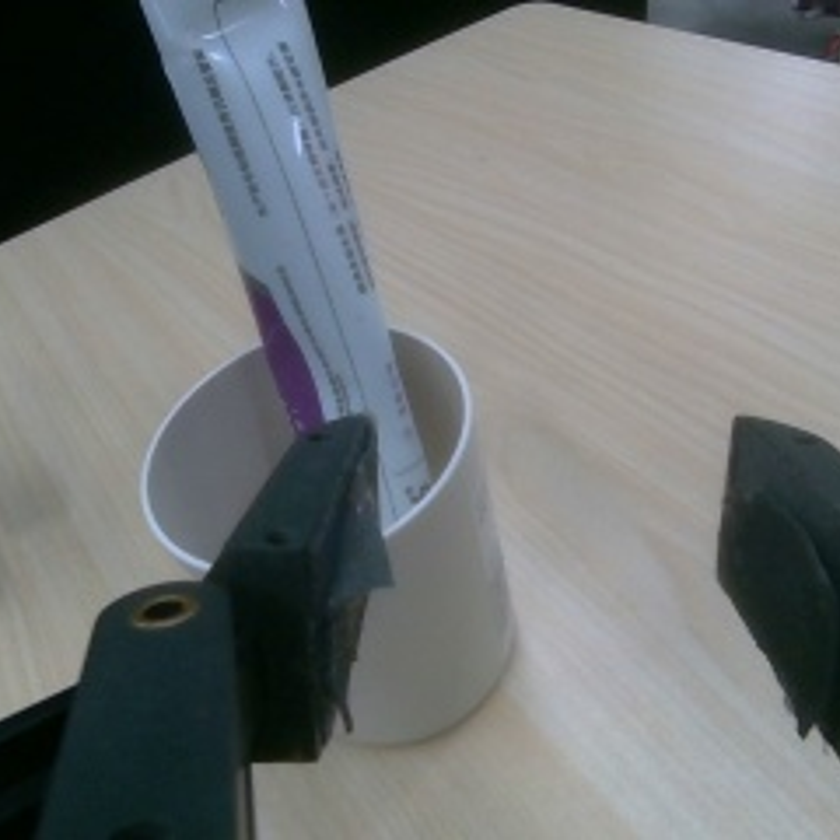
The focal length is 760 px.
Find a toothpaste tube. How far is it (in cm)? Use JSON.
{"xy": [239, 47], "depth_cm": 14.8}
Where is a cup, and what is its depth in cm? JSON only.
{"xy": [439, 621], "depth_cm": 17.8}
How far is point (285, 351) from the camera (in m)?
0.17
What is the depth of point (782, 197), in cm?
37.1
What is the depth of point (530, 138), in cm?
45.3
